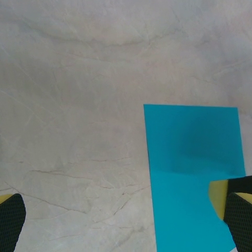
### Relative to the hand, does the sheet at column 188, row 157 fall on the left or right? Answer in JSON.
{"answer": "right"}

